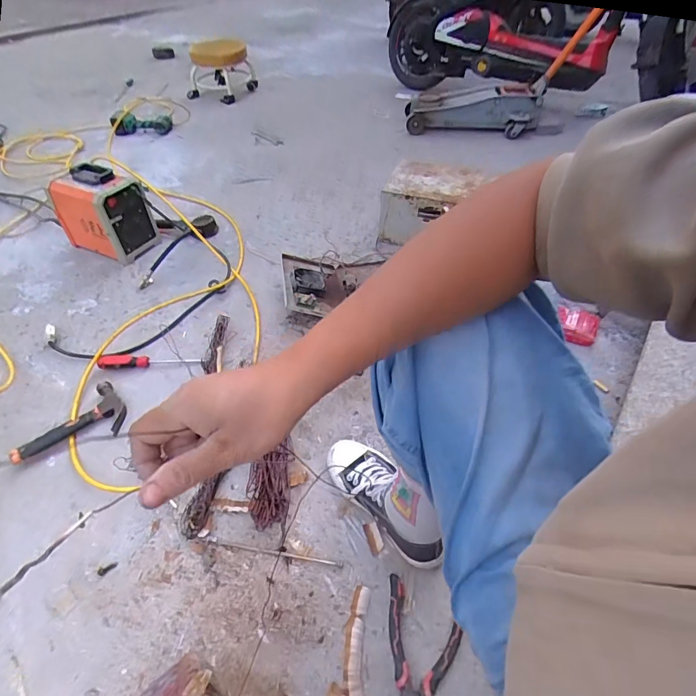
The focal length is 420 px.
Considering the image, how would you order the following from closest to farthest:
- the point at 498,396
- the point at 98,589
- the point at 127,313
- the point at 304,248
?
the point at 498,396 → the point at 98,589 → the point at 127,313 → the point at 304,248

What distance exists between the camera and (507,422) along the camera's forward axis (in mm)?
349

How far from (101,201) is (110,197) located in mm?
29

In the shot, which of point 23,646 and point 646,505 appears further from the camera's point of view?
point 23,646

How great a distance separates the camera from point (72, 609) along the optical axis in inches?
24.38

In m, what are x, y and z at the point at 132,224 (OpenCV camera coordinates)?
(-0.579, -0.331, 1.140)

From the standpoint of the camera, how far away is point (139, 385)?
881mm

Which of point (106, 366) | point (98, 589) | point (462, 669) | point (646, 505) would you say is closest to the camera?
point (646, 505)

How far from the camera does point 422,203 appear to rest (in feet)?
3.759

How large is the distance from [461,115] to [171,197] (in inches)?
46.41

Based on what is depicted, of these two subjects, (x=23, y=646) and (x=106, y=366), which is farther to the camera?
(x=106, y=366)

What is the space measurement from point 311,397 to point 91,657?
59.1 cm

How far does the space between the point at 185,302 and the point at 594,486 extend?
1.027 meters

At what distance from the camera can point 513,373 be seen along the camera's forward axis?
1.115 ft

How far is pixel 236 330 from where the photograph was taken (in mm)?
1028

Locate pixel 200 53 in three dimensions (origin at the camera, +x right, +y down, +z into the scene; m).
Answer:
(-0.605, -1.209, 1.740)

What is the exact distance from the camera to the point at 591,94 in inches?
61.89

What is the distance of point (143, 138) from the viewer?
169.0cm

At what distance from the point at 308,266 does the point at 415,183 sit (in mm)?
379

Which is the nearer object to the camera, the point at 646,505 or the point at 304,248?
the point at 646,505

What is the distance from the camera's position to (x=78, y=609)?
0.620 meters

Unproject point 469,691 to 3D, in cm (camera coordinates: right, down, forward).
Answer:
(16.1, 45.4, 56.0)

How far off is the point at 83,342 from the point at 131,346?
142 millimetres
